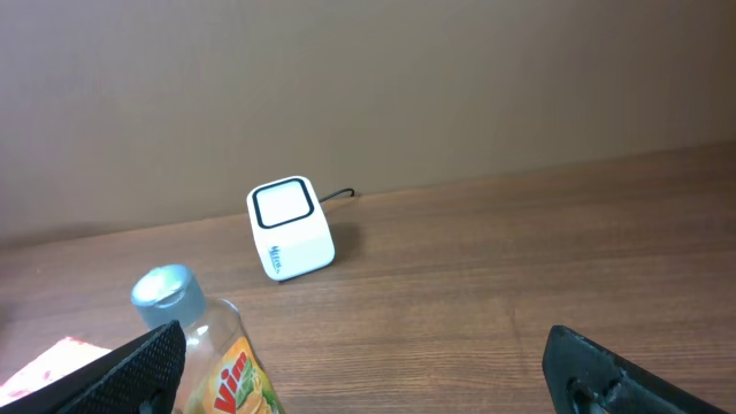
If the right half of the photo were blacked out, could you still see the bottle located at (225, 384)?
yes

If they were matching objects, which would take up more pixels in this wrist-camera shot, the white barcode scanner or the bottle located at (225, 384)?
the bottle

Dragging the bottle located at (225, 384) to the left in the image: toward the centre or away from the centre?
away from the centre

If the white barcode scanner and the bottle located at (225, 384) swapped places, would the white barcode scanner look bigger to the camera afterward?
yes

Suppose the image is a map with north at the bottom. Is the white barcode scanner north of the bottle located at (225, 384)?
no

